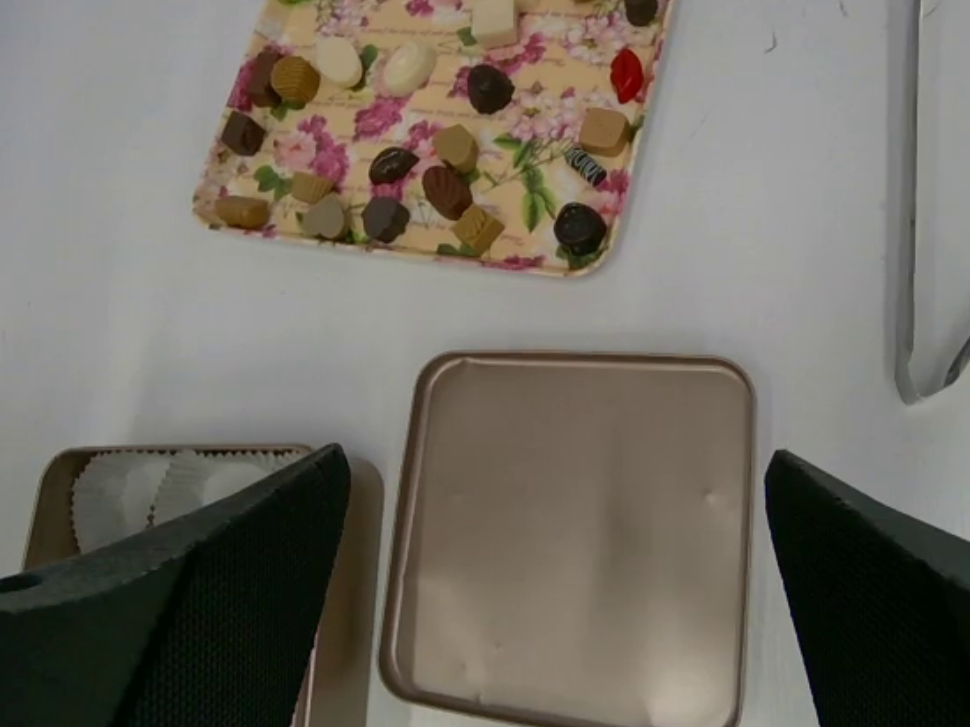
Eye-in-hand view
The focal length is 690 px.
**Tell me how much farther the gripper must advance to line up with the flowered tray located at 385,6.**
41.5 centimetres

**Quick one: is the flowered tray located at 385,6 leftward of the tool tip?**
yes

